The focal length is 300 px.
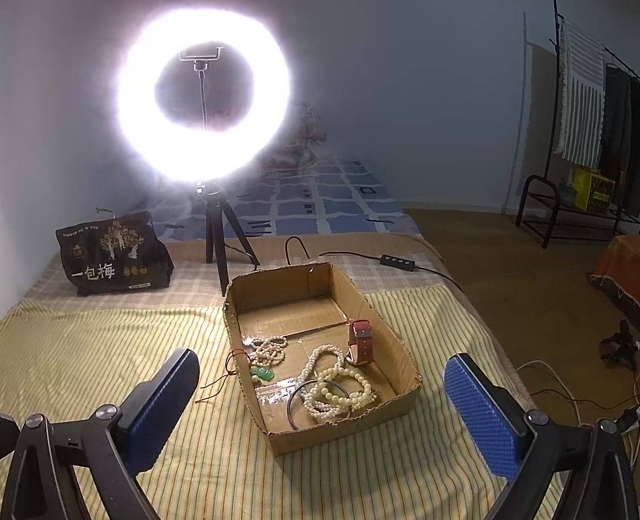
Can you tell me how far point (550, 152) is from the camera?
50.66 inches

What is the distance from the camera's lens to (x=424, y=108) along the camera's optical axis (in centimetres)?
157.2

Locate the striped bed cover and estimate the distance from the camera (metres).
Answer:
(124, 362), 0.348 metres

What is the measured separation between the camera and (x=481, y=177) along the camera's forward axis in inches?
70.86

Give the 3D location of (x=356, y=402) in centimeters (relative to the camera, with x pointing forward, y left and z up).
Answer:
(29.7, -4.0, -15.6)

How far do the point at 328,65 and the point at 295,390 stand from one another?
5.529 ft

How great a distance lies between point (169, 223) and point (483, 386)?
2.996 feet

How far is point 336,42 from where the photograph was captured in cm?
136.0

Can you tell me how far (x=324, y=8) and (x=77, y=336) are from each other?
1.846 meters

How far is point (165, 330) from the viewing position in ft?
1.346

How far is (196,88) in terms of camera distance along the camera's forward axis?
1.268ft

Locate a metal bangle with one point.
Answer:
(300, 400)

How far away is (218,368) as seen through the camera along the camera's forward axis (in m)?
0.358

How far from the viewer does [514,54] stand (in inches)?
51.98

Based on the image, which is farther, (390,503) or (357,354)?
(357,354)

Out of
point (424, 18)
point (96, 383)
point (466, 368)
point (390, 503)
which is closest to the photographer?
point (466, 368)

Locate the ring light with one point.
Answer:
(203, 94)

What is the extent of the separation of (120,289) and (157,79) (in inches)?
15.62

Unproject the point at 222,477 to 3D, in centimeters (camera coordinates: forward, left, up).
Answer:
(22.8, 9.9, -21.9)

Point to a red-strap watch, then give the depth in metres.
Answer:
(360, 341), 0.335 metres

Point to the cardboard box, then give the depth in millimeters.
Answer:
(317, 354), 374 millimeters

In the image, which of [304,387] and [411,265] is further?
[411,265]
